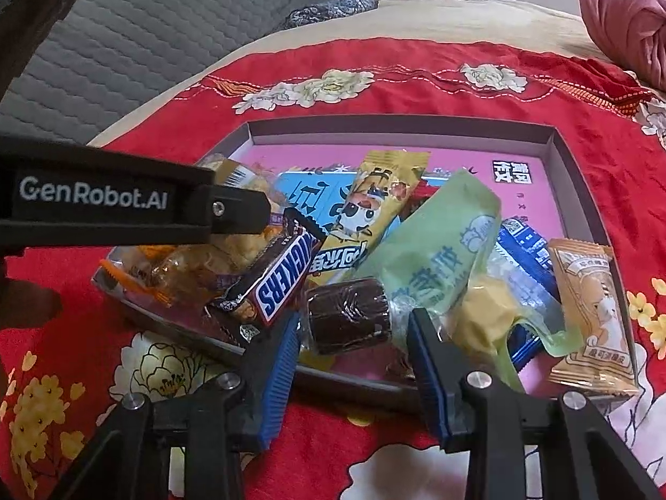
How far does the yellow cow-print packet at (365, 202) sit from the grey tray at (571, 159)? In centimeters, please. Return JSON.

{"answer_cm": 16.1}

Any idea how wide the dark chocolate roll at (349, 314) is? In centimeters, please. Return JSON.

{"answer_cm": 2.8}

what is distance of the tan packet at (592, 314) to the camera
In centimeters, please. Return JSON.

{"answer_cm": 9.8}

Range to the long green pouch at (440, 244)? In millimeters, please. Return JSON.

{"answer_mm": 137}

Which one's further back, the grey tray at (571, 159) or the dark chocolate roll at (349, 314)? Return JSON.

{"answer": "grey tray"}

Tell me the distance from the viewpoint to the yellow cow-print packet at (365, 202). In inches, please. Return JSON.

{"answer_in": 6.2}

